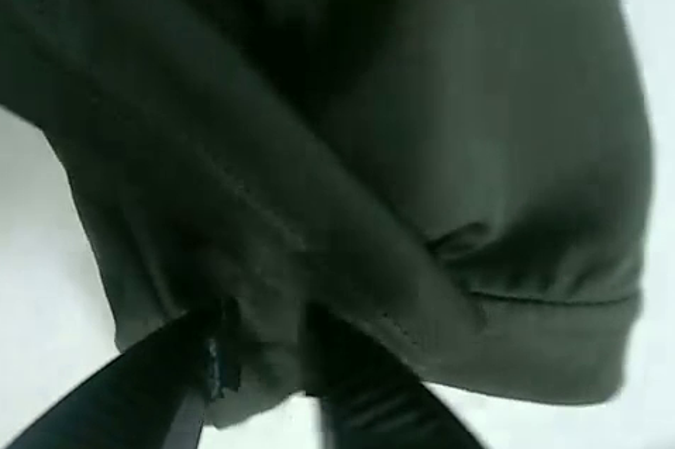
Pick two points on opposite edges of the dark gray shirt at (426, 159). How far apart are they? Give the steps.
Actual size: about 13.0 cm
Opposite edges: (59, 159), (651, 159)
Apparent size = 651 - 59 = 592 px
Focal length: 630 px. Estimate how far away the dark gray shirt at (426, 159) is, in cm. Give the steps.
Distance from the camera = focal length * actual size / apparent size = 630 * 13.0 / 592 = 13.8 cm
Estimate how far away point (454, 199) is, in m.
0.139
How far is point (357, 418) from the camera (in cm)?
9.7
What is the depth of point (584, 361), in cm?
15.9
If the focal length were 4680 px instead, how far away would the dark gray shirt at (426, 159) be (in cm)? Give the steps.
Distance from the camera = focal length * actual size / apparent size = 4680 * 13.0 / 592 = 102.8 cm
